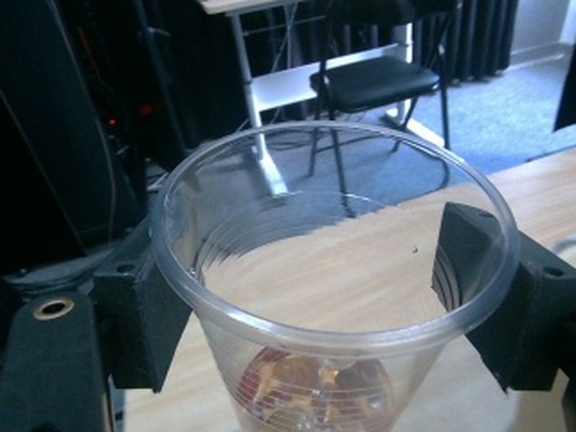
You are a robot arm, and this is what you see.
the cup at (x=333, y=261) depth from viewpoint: 15 cm
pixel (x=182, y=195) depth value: 9 cm
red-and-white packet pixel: red-and-white packet not found
